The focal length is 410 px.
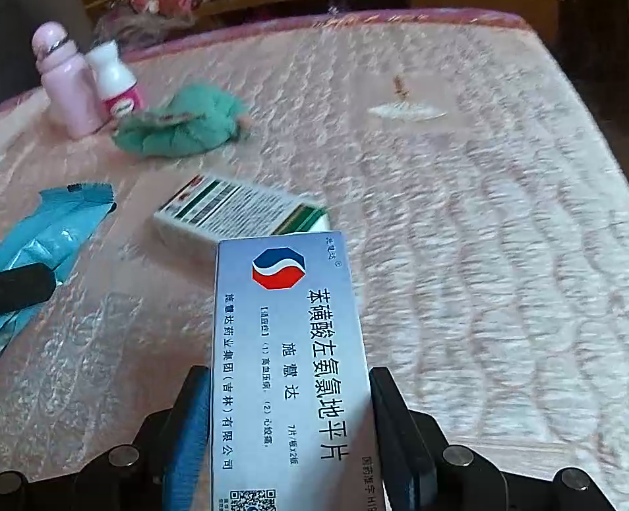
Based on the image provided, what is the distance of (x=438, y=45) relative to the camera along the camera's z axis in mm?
459

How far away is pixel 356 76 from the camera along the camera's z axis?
41.6 centimetres

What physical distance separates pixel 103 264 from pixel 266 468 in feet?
0.766

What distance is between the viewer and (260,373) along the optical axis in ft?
0.351

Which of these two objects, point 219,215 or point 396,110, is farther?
point 396,110

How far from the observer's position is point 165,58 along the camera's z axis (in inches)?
25.78

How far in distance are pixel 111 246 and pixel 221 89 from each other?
0.272m

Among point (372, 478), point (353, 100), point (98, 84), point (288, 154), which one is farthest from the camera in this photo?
point (98, 84)

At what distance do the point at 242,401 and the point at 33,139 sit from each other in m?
0.655

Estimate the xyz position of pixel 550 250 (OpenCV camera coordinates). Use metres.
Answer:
(0.138, -0.005, 0.209)

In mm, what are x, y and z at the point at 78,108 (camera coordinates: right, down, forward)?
(-300, -196, 439)

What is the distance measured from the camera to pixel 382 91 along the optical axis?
37.8 centimetres

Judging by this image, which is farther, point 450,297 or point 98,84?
point 98,84

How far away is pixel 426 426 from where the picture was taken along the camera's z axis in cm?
8.6

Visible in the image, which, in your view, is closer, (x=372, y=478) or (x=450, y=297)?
(x=372, y=478)

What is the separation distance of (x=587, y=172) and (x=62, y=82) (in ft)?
1.842

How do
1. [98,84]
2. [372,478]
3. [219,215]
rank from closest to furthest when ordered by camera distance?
[372,478] < [219,215] < [98,84]

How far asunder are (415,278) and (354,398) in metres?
0.122

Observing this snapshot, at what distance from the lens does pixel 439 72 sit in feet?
1.294

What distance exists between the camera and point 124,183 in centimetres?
34.6

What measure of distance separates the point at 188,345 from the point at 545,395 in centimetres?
18.1

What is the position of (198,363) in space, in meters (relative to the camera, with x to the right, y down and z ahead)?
(-0.059, 0.055, 0.198)

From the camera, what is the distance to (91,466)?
0.215ft
